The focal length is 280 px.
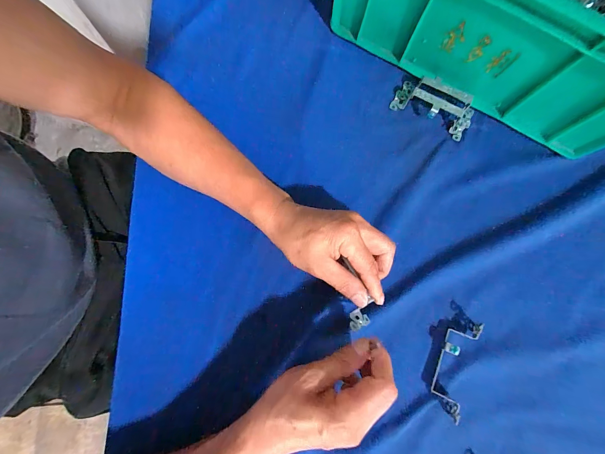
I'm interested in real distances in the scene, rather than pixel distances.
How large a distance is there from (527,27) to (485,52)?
0.05 m

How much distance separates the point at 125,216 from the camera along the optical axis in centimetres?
42.1

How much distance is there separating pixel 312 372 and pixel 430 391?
0.538 feet

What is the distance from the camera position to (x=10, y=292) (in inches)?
9.15

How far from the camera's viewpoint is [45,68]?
22.2 centimetres

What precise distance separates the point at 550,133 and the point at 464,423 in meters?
0.37

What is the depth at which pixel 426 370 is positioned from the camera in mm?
319

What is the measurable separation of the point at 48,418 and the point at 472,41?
131.0 cm

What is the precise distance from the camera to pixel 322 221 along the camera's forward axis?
276 millimetres

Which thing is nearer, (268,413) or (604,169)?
(268,413)

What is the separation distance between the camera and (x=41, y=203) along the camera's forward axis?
0.26 metres

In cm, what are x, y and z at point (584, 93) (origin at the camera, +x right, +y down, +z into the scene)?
(30.8, -14.7, 30.1)

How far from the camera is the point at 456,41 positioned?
327 millimetres

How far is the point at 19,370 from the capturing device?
25.1 cm

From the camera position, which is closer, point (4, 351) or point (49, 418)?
point (4, 351)

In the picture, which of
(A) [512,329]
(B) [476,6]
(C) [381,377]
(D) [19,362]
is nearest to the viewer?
(C) [381,377]

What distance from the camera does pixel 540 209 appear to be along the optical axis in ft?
1.15

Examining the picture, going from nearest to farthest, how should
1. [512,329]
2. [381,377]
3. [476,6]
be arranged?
[381,377], [476,6], [512,329]

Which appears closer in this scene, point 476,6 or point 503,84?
point 476,6

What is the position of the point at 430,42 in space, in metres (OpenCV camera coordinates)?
(0.161, -0.234, 0.348)

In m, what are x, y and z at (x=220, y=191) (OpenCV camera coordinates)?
(-0.090, -0.039, 0.301)

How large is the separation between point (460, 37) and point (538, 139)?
179 mm

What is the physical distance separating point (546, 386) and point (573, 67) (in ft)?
1.14
